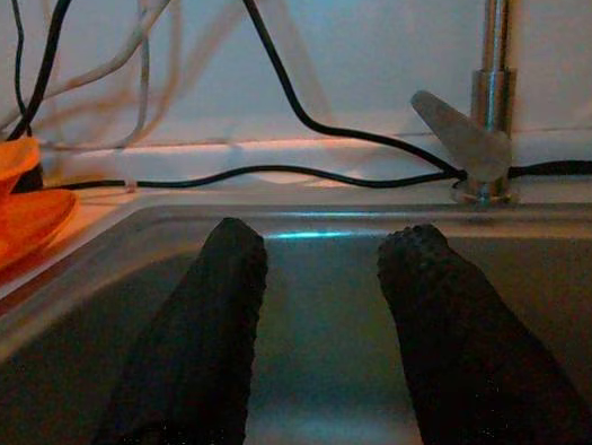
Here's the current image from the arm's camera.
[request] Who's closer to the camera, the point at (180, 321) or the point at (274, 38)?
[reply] point at (180, 321)
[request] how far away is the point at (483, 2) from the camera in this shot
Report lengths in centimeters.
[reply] 30.7
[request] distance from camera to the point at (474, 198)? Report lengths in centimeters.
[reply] 30.9
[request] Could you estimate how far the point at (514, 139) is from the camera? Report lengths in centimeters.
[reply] 34.5
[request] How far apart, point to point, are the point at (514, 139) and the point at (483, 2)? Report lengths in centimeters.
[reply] 10.3
